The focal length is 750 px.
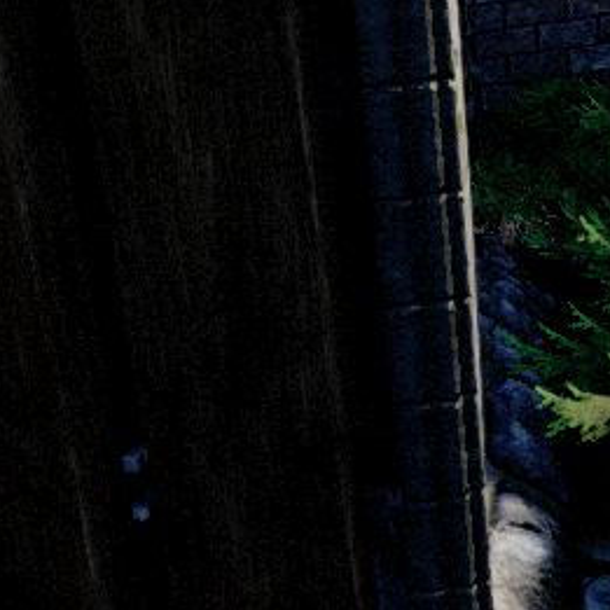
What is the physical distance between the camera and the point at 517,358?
3.36 meters

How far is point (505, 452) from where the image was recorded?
250 centimetres

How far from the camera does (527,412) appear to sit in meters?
2.84

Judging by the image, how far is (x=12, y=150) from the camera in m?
1.11

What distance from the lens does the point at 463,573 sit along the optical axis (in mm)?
1446

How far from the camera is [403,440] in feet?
4.48
